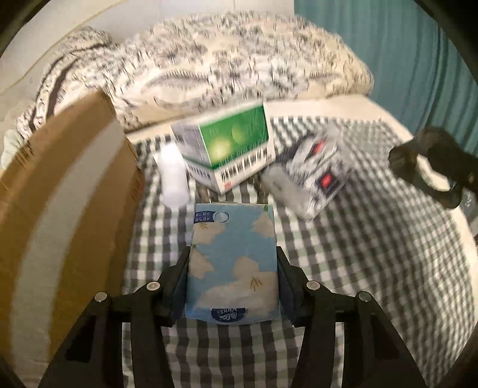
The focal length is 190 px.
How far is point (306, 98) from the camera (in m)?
0.373
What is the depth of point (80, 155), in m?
0.107
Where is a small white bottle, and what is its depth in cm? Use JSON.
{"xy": [173, 176], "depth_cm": 21.3}
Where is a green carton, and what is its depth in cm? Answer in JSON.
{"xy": [230, 149], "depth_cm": 17.5}
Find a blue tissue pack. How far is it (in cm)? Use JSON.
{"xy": [233, 259], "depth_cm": 9.8}
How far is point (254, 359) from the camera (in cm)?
11.2
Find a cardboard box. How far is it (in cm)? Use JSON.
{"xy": [74, 191], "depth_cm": 10.1}
